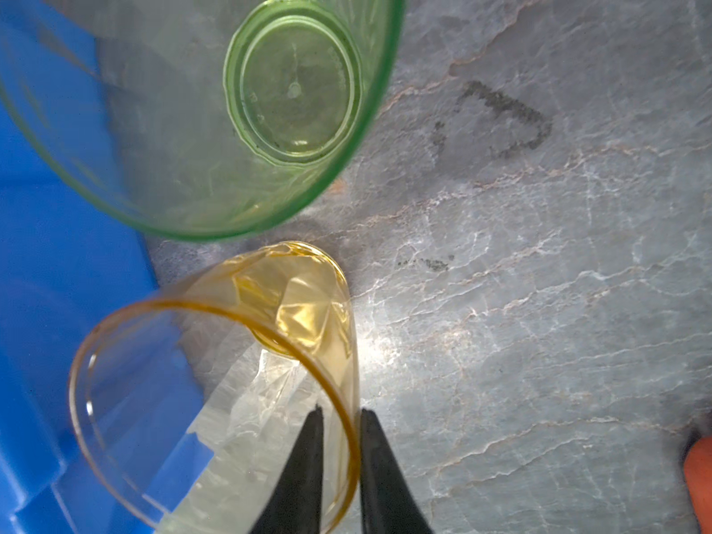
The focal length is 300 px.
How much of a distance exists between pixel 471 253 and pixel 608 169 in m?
0.07

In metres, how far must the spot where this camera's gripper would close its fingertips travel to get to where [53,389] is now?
0.10

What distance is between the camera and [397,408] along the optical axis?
186 millimetres

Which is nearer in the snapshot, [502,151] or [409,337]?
[502,151]

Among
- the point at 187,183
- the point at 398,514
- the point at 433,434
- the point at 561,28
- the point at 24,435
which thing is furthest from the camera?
the point at 433,434

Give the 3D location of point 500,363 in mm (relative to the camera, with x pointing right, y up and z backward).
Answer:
(78, -49, -171)

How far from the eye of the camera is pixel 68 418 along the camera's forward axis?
4.03 inches

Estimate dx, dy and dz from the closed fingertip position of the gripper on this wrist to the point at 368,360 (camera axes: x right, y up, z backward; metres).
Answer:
(0.013, -0.003, -0.080)

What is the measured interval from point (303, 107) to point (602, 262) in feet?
0.51

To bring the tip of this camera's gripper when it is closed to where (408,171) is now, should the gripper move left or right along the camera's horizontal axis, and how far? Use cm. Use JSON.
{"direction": "right", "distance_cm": 3.1}

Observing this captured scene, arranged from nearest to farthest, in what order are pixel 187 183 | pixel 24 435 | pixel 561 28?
pixel 24 435, pixel 561 28, pixel 187 183

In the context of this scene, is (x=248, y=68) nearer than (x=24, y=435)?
No

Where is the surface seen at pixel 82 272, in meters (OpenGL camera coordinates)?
(-0.115, -0.002, -0.120)

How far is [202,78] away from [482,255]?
156 millimetres

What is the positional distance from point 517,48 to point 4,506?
0.758ft

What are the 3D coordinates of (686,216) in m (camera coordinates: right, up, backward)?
(0.145, 0.021, -0.140)

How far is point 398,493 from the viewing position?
0.06m

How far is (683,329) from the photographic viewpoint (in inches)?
6.19

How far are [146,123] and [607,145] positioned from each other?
0.700 feet

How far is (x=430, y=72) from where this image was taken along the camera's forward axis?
0.422ft

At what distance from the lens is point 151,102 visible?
140 mm

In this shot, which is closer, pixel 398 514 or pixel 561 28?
pixel 398 514

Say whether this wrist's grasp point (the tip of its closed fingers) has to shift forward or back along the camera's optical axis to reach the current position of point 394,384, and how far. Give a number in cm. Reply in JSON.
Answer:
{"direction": "forward", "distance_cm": 8.5}

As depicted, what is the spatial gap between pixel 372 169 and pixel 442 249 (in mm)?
51

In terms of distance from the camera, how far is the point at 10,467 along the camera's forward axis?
0.08 meters

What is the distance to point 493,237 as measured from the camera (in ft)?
0.49

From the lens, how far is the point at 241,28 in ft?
0.42
